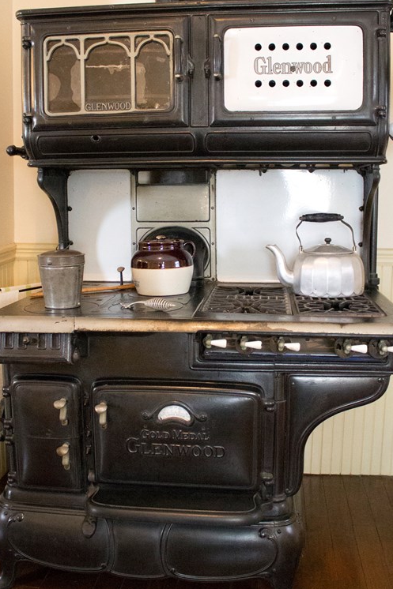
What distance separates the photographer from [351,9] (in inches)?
75.4

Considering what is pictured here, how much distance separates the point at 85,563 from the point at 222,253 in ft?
3.82

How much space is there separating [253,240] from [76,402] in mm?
949

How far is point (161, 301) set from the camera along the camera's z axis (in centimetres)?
197

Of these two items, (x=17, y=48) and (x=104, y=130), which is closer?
(x=104, y=130)

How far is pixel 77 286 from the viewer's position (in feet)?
6.35

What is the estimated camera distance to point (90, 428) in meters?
1.90

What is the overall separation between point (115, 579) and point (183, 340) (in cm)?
81

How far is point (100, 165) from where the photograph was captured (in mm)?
2236

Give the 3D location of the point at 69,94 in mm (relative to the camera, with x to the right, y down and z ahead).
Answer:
(-416, -656, 2039)

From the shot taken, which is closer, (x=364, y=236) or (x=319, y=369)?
(x=319, y=369)

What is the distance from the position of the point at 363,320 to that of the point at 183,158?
0.79m

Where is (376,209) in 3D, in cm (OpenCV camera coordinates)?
(66, -31, 231)

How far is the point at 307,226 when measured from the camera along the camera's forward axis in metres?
2.41

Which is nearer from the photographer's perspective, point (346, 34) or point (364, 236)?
point (346, 34)

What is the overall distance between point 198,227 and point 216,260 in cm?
14

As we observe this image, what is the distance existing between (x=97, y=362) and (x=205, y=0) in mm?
1174

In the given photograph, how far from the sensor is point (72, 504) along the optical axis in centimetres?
192

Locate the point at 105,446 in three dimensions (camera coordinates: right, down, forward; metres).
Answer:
(-0.27, 0.45, 1.90)

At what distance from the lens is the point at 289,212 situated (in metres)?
2.40

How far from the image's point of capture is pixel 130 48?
199 centimetres
